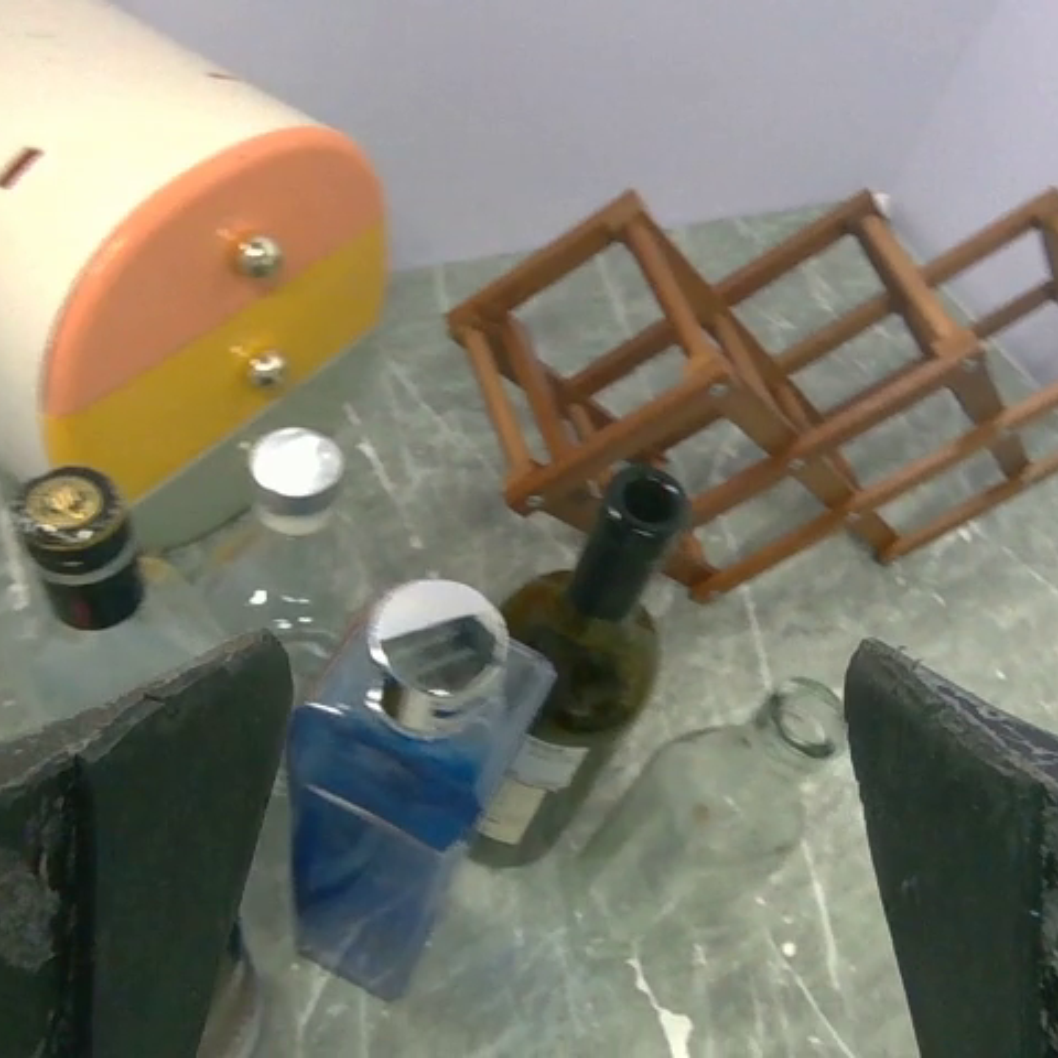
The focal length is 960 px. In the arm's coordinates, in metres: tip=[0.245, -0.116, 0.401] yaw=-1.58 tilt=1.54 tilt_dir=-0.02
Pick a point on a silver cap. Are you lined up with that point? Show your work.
Silver cap: pixel (437, 627)
Spot straight below the gripper: (383, 1049)
Gap right in the picture ≈ -0.015 m (as if seen from straight overhead; perspective puts the point's pixel right of the landing spot)
Gap up in the picture ≈ 0.051 m
Picture right, in the arm's axes = (cos(yaw), sin(yaw)) = (cos(-1.58), sin(-1.58)) = (-0.009, -1.000)
Picture up, in the arm's axes = (-sin(yaw), cos(yaw)) = (1.000, -0.009)
Move = gap right · picture right + gap up · picture up = -0.015 · (-0.009, -1.000) + 0.051 · (1.000, -0.009) = (0.051, 0.015) m
Target = tip + move = (0.245, -0.116) + (0.051, 0.015) = (0.296, -0.101) m
Distance to move = √(0.051² + 0.015²) = 0.053 m
Lined up (within 0.02 m)? 0.053 ≥ 0.02, so no
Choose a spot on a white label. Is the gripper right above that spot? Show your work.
White label: pixel (530, 799)
Spot straight below the gripper: (383, 1049)
Gap right in the picture ≈ 0.044 m
Gap up in the picture ≈ 0.084 m
Picture right, in the arm's axes = (cos(yaw), sin(yaw)) = (cos(-1.58), sin(-1.58)) = (-0.009, -1.000)
Picture up, in the arm's axes = (-sin(yaw), cos(yaw)) = (1.000, -0.009)
Move = gap right · picture right + gap up · picture up = 0.044 · (-0.009, -1.000) + 0.084 · (1.000, -0.009) = (0.084, -0.045) m
Target = tip + move = (0.245, -0.116) + (0.084, -0.045) = (0.329, -0.161) m
Distance to move = √(0.084² + (-0.045)²) = 0.095 m
Lined up (within 0.02 m)? 0.095 ≥ 0.02, so no
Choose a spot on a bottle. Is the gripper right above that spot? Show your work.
Bottle: pixel (574, 611)
Spot straight below the gripper: (383, 1049)
Gap right in the picture ≈ 0.038 m
Gap up in the picture ≈ 0.114 m
Picture right, in the arm's axes = (cos(yaw), sin(yaw)) = (cos(-1.58), sin(-1.58)) = (-0.009, -1.000)
Picture up, in the arm's axes = (-sin(yaw), cos(yaw)) = (1.000, -0.009)
Move = gap right · picture right + gap up · picture up = 0.038 · (-0.009, -1.000) + 0.114 · (1.000, -0.009) = (0.114, -0.039) m
Target = tip + move = (0.245, -0.116) + (0.114, -0.039) = (0.359, -0.155) m
Distance to move = √(0.114² + (-0.039)²) = 0.120 m
Lined up (within 0.02 m)? 0.120 ≥ 0.02, so no
